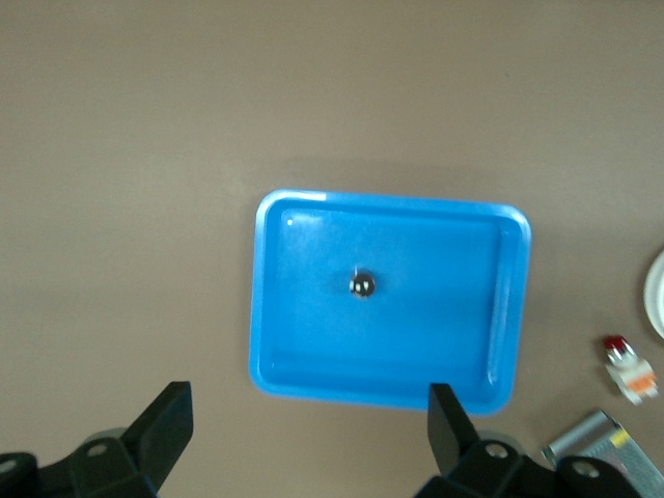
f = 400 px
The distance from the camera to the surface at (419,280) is 520 mm.
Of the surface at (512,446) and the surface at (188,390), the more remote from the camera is the surface at (188,390).
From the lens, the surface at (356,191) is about 514 mm away.
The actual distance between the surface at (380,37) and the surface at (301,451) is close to 554 mm.
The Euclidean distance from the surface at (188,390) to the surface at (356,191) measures 395 mm.
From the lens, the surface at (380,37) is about 494 mm away.
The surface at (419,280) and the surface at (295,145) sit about 235 mm from each other.
